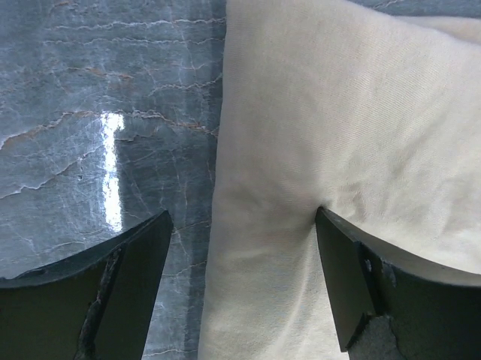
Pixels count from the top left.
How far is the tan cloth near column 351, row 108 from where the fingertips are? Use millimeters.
74
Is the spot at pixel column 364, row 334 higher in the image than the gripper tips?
no
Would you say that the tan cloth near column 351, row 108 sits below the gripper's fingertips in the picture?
no
